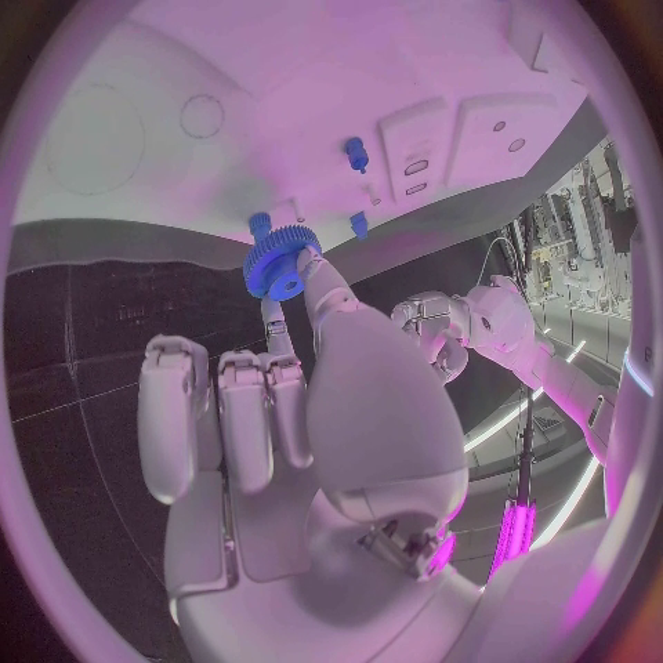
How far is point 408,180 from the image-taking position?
6.10 inches

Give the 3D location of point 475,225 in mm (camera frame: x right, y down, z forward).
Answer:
(383, -214, 353)

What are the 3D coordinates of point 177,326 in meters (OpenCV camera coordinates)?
(-0.534, -0.012, 0.553)

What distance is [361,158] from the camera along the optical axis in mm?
111

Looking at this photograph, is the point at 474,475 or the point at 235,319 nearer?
the point at 235,319

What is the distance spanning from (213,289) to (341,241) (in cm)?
65.2

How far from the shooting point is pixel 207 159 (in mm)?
84

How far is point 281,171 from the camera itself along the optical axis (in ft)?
0.40

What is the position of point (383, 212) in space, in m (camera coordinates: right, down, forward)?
(0.079, -0.129, 0.227)

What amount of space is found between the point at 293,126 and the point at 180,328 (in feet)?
2.30

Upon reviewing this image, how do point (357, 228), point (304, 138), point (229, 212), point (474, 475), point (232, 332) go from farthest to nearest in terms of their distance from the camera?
point (474, 475)
point (232, 332)
point (357, 228)
point (229, 212)
point (304, 138)

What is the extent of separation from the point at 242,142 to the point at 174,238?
109 mm

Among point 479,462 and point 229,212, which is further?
point 479,462

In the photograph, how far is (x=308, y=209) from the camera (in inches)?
7.17

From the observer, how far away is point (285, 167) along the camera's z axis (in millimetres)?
119

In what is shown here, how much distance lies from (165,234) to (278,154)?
0.12 metres

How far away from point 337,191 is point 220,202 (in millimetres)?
109

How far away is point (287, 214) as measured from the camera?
0.590ft

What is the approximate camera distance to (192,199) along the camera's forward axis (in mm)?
108

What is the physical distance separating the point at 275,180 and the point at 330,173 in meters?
0.05

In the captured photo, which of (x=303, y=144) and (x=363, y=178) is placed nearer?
(x=303, y=144)

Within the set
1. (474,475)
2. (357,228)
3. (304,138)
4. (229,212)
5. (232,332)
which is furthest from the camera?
(474,475)

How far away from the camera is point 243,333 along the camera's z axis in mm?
808
